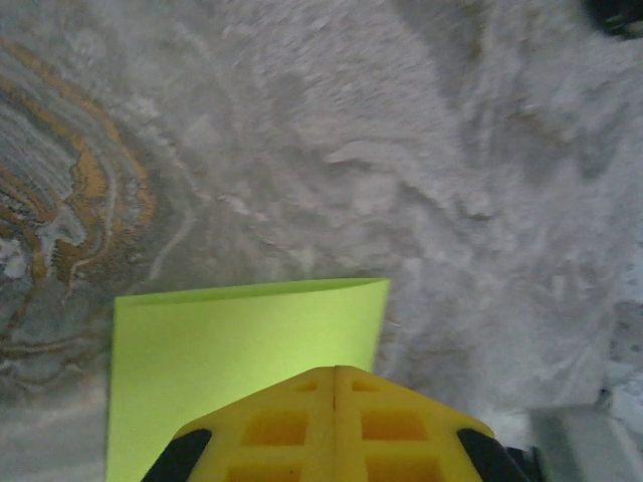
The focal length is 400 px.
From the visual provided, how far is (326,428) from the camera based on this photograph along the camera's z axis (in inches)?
2.52

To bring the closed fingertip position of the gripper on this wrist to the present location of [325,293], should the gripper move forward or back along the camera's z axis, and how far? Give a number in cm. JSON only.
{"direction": "forward", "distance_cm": 4.3}

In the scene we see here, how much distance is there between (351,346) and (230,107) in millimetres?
96

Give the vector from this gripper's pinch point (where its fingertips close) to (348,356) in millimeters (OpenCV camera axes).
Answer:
(7, 9, 59)

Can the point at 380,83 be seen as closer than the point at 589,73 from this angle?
Yes

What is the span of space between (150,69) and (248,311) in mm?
69

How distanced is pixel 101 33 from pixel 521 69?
0.19m

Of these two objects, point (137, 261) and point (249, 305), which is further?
point (249, 305)

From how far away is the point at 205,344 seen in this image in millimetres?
110

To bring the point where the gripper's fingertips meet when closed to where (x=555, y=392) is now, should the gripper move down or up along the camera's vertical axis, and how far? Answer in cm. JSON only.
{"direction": "down", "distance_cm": 10.5}

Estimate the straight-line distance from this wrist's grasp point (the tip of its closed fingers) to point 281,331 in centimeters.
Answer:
3.8

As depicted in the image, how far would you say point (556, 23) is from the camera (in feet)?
0.70

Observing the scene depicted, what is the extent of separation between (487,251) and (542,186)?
0.07 meters

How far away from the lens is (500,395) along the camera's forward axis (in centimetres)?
27.3

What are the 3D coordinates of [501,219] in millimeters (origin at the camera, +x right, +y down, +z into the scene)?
(97, -12, 218)

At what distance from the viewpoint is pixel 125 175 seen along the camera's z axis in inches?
3.52

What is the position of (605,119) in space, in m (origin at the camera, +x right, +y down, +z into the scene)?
(0.214, -0.094, 0.300)

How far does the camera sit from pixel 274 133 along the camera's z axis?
113 millimetres

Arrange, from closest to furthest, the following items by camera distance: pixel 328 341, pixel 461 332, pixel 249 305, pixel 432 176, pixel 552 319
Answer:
1. pixel 249 305
2. pixel 328 341
3. pixel 432 176
4. pixel 461 332
5. pixel 552 319

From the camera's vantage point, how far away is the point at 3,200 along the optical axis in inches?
3.00

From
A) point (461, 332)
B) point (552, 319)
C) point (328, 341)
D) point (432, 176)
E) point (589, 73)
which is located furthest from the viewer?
point (552, 319)

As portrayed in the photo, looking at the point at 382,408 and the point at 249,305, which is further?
the point at 249,305

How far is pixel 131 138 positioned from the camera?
0.291ft

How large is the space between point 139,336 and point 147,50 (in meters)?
0.07

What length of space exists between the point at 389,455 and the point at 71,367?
7.6cm

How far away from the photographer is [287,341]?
130mm

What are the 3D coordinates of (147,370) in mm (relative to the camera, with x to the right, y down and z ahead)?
(-46, 33, 101)
